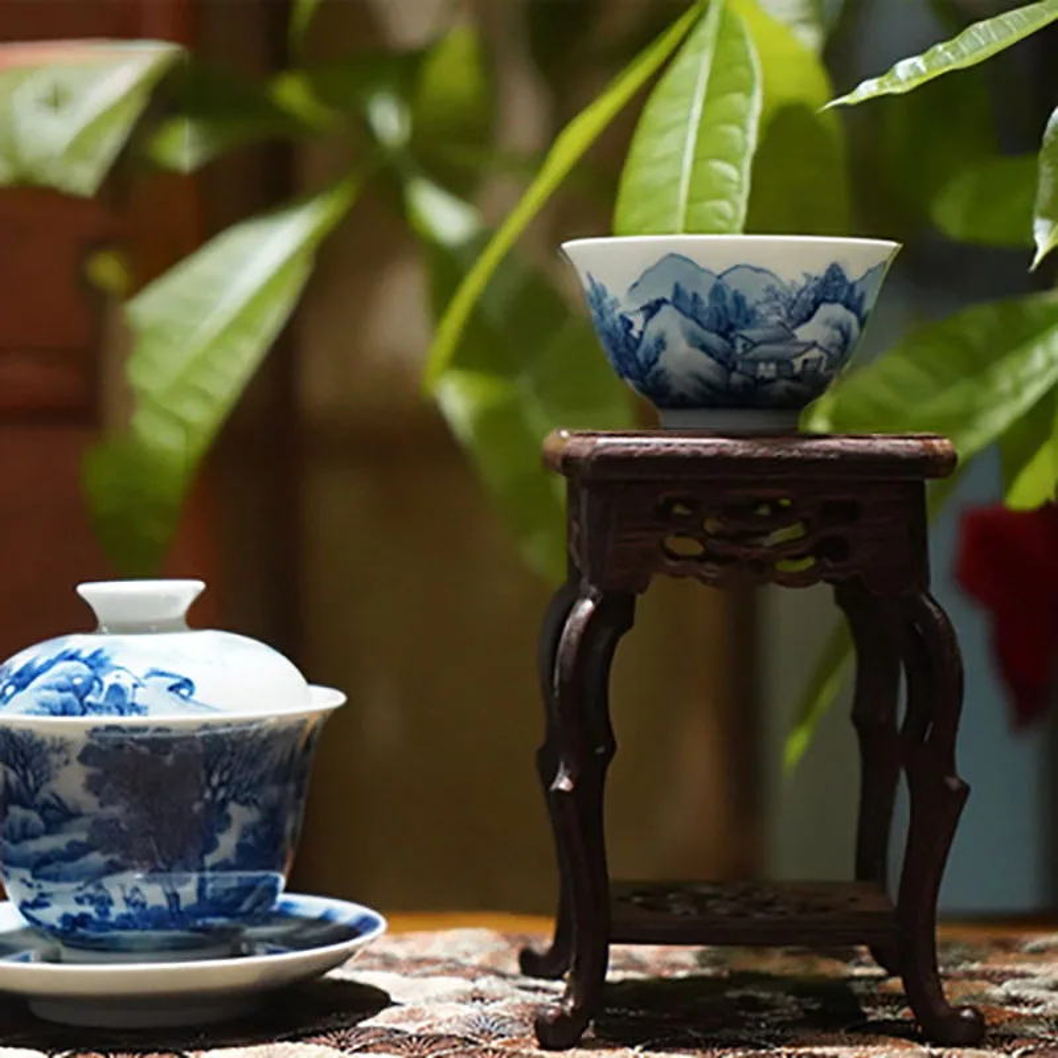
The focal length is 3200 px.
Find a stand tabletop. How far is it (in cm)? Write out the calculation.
Pixel: (746, 454)
Endpoints: (544, 454), (956, 458)
Apparent span = √((956 − 544)² + (458 − 454)²) = 412 px
True span ≈ 8.6 cm
Distance = focal length × true span ÷ apparent span = 3200 × 8.6 ÷ 412 = 66.8 cm
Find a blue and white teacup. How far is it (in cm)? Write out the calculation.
Pixel: (729, 320)
Endpoints: (594, 320), (866, 320)
Apparent span = 866 − 594 = 272 px
True span ≈ 5.7 cm
Distance = focal length × true span ÷ apparent span = 3200 × 5.7 ÷ 272 = 67.1 cm
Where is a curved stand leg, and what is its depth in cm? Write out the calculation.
Pixel: (583, 799)
Endpoints: (571, 1045), (591, 589)
Apparent span = √((591 − 571)² + (1045 − 589)²) = 456 px
True span ≈ 9.5 cm
Distance = focal length × true span ÷ apparent span = 3200 × 9.5 ÷ 456 = 66.7 cm
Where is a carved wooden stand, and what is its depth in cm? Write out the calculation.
Pixel: (786, 548)
Endpoints: (749, 442), (759, 939)
Apparent span = √((759 − 749)² + (939 − 442)²) = 497 px
True span ≈ 10.4 cm
Distance = focal length × true span ÷ apparent span = 3200 × 10.4 ÷ 497 = 67.0 cm
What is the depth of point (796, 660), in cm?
115.8
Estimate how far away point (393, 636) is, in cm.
114.3
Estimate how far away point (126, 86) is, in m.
0.932
